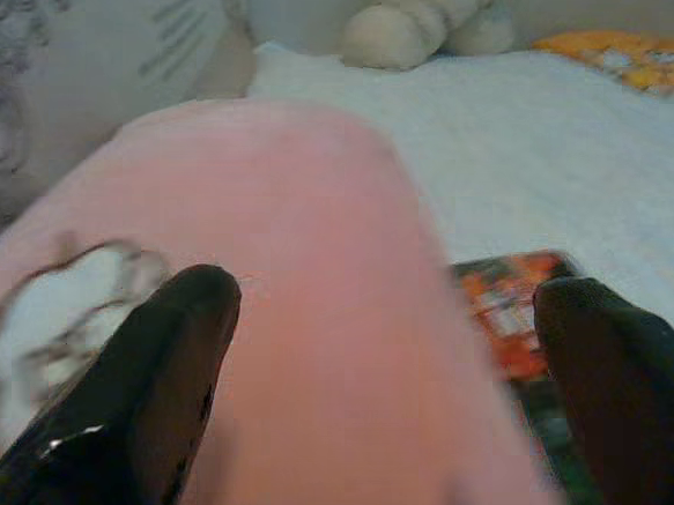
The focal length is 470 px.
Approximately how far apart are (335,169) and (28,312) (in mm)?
168

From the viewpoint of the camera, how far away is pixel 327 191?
0.251 meters

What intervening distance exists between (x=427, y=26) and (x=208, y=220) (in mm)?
898

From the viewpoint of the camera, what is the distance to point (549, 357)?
0.317 ft

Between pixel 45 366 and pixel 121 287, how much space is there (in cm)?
3.6

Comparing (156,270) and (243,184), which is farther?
(243,184)

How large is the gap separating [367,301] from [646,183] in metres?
0.520

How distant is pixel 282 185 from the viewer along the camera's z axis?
0.808 feet

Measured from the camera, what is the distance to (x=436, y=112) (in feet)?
2.438

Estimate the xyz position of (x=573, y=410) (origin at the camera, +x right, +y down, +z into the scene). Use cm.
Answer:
(4.4, 3.0, 8.5)

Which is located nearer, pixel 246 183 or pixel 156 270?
pixel 156 270

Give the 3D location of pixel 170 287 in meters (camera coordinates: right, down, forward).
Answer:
(-0.032, 0.007, 0.089)

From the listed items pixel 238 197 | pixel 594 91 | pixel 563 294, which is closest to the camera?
pixel 563 294

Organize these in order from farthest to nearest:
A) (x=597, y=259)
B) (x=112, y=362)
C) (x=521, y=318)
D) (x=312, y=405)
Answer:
(x=597, y=259) → (x=521, y=318) → (x=312, y=405) → (x=112, y=362)

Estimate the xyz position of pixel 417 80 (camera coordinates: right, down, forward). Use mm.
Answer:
(152, -323, 866)

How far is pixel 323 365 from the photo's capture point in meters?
0.162

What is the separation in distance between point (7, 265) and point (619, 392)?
205 mm

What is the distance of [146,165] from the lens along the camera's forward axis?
25.2 cm

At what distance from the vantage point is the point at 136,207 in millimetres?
217

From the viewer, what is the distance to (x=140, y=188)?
0.759 ft

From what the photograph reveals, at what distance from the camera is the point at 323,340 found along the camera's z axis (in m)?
0.171

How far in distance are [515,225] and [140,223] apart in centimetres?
36.1

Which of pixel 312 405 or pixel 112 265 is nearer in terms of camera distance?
pixel 312 405
